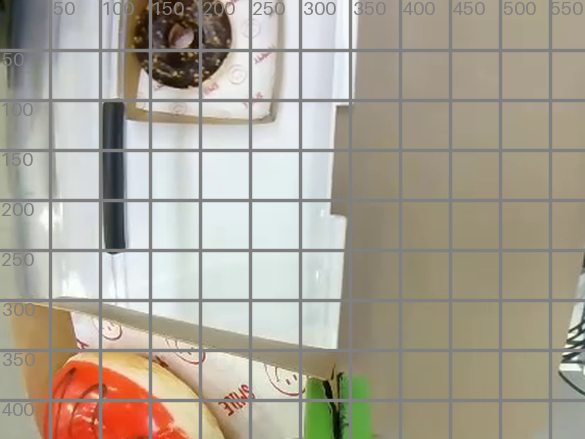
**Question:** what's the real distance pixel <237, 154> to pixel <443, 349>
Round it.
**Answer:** 28 centimeters

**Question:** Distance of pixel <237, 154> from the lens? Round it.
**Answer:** 47 centimeters

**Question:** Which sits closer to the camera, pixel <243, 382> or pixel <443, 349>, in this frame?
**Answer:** pixel <243, 382>

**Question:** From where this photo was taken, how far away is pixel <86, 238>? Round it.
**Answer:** 51 centimeters

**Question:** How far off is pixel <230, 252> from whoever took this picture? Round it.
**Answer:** 49 centimeters

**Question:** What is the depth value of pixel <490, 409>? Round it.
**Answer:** 50 centimeters

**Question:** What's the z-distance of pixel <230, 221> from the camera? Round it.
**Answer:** 49 centimeters

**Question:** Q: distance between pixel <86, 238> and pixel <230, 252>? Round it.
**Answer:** 16 centimeters

